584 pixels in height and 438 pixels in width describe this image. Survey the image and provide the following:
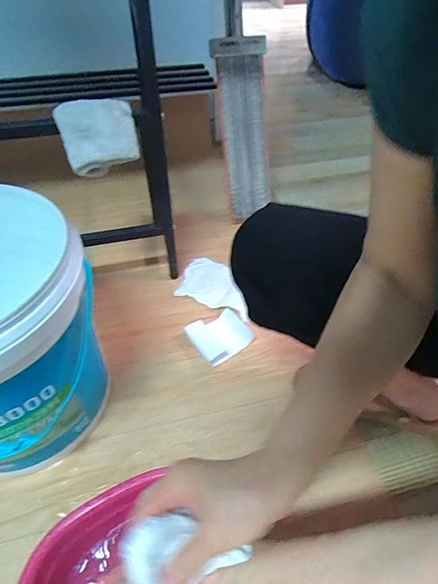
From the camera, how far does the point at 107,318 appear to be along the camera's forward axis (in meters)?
0.822

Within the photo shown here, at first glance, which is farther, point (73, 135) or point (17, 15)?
point (17, 15)

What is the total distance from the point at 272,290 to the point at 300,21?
7.400ft

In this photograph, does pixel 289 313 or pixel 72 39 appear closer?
pixel 289 313

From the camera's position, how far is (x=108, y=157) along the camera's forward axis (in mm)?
600

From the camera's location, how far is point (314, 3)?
1669mm

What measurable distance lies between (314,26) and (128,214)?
140.8 centimetres

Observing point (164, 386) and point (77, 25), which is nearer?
point (164, 386)

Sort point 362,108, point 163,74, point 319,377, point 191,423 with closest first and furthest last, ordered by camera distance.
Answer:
point 319,377 < point 191,423 < point 163,74 < point 362,108

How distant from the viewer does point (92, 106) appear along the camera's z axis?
59.9 centimetres

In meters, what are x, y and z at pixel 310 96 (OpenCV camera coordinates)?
(0.427, -0.908, 1.747)

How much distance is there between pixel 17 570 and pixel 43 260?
1.464 feet

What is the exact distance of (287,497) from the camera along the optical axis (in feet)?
0.918

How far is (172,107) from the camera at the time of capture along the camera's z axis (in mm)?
1138

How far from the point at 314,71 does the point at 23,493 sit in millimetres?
2129

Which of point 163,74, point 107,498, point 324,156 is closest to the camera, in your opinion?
point 107,498

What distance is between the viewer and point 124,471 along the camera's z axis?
0.606 metres

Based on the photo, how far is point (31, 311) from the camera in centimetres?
40.1

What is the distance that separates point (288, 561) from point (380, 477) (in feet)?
1.252

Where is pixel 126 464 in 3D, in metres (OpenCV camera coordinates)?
(-0.152, 0.282, 0.613)

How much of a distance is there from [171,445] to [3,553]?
26.9 cm

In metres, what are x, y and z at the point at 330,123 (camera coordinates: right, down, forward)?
(0.438, -0.662, 1.478)

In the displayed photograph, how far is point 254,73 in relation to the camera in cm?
90.7
